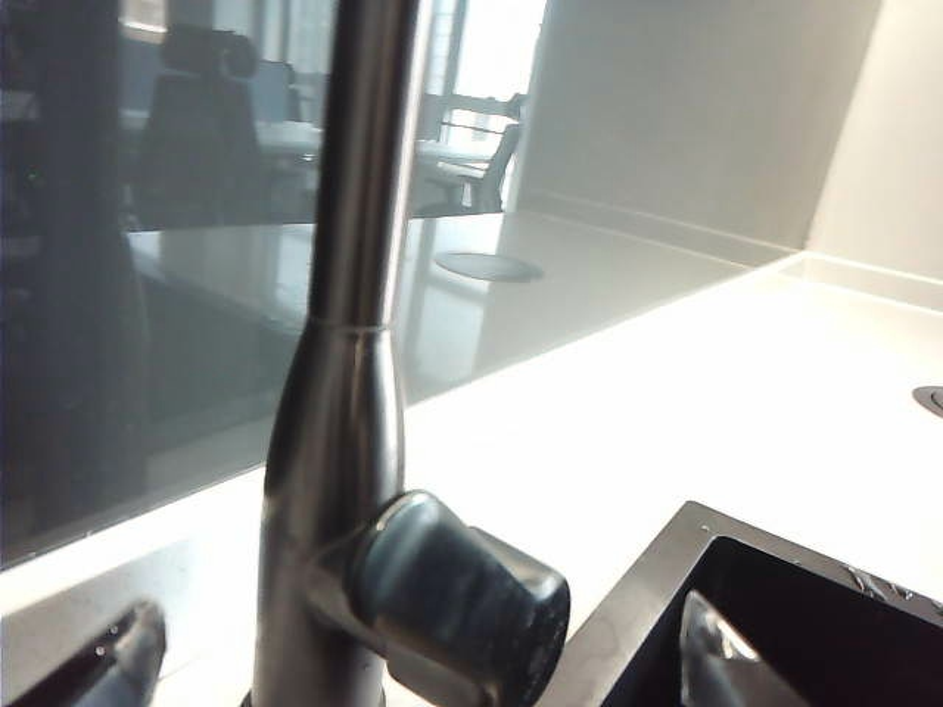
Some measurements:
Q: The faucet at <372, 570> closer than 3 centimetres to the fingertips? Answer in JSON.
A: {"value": true}
